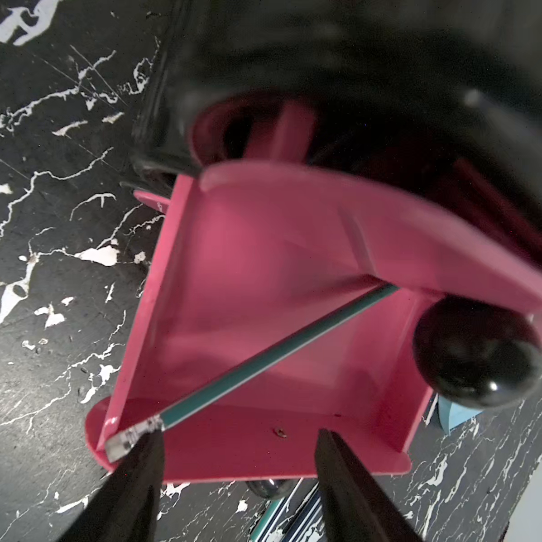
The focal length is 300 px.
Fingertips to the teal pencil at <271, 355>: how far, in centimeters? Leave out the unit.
4.0
